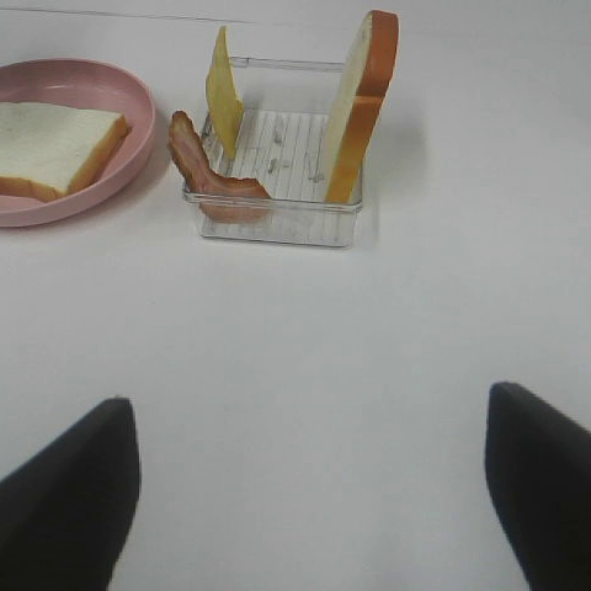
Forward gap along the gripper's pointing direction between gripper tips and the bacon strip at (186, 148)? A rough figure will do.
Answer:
34 centimeters
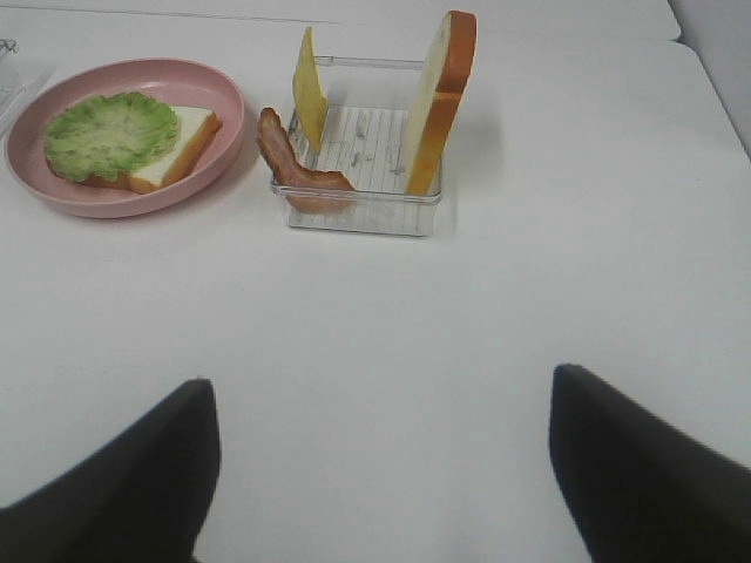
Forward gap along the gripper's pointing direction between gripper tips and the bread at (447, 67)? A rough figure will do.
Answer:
33 centimeters
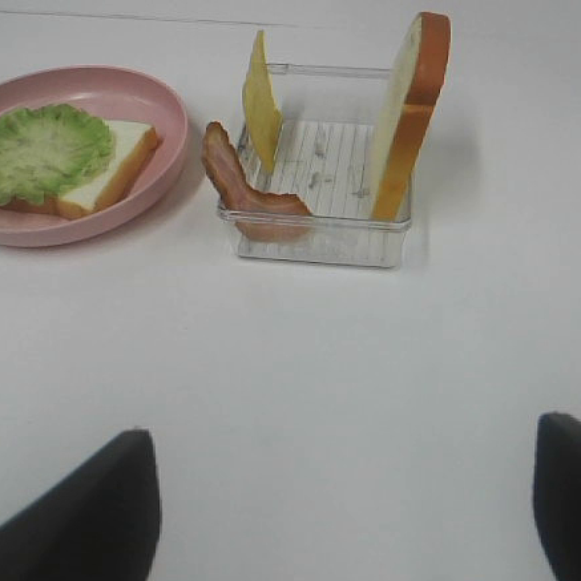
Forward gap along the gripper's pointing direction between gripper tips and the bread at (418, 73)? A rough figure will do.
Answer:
33 centimeters
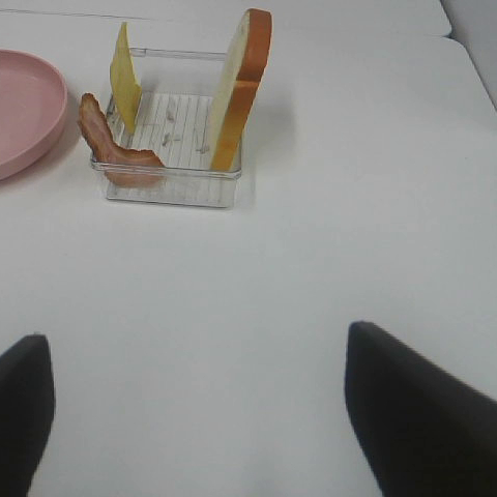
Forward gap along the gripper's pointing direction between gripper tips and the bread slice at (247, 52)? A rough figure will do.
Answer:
33 centimeters
